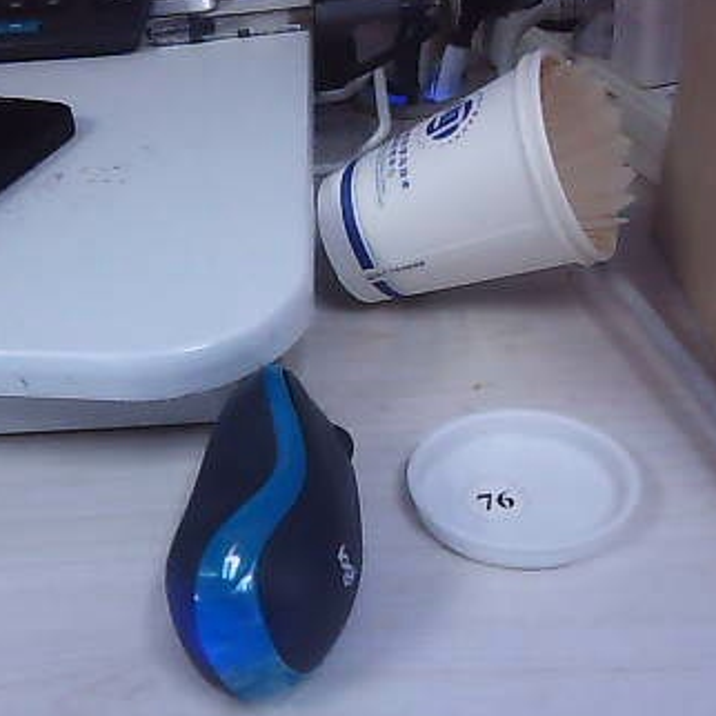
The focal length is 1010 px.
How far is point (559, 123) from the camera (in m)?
0.346
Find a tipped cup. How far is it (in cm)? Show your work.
Location: (472, 185)
Edges: (463, 97), (496, 279)
Span in pixels = √((496 − 463)² + (279 − 97)²) = 185 px
Real span ≈ 6.3 cm
Distance from the camera = focal length × real span / span in pixels = 1010 × 6.3 / 185 = 34.4 cm
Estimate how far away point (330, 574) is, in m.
0.245
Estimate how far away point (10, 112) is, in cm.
42.2
